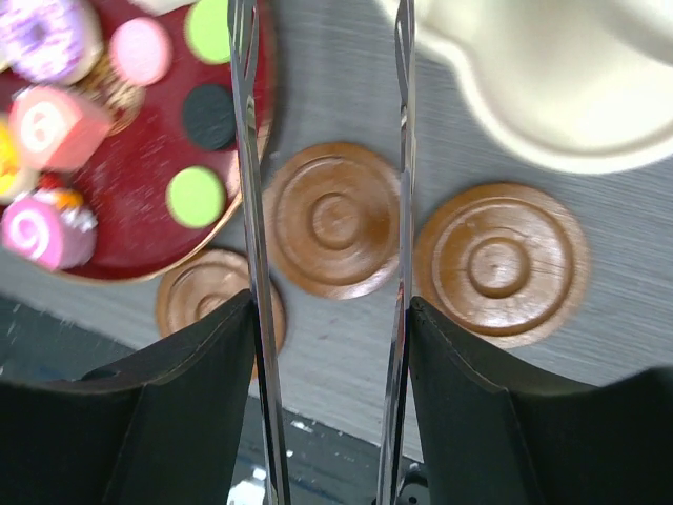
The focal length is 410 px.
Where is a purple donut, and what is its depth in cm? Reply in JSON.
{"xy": [40, 31], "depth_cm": 28.9}
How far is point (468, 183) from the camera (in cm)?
27.0
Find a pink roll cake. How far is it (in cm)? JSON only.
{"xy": [55, 237], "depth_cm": 30.8}
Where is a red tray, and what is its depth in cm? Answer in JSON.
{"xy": [122, 181], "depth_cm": 32.5}
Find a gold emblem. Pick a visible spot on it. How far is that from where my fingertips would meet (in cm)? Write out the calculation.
Where the fingertips would meet: pixel (330, 301), depth ≈ 14.9 cm
Gold emblem: pixel (103, 86), depth ≈ 31.5 cm
Ahead = object depth - fingertip depth = 31.5 - 14.9 = 16.6 cm
Right of the fingertips ≈ -17.8 cm
Down from the fingertips ≈ -14.6 cm
Total distance = √(ahead² + right² + down²) = √(16.6² + (-17.8)² + (-14.6)²) = 28.4 cm
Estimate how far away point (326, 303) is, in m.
0.307
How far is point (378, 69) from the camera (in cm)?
27.2
